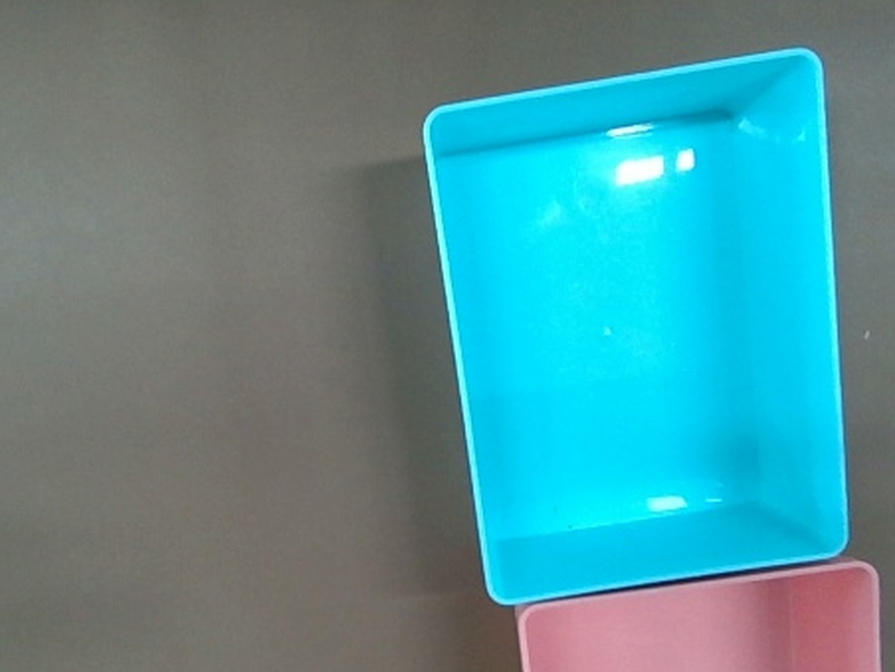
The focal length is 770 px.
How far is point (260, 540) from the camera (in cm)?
60.3
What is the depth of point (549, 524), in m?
0.600
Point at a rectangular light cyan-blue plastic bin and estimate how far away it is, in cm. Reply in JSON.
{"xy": [636, 223], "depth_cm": 56.3}
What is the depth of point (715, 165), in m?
0.556
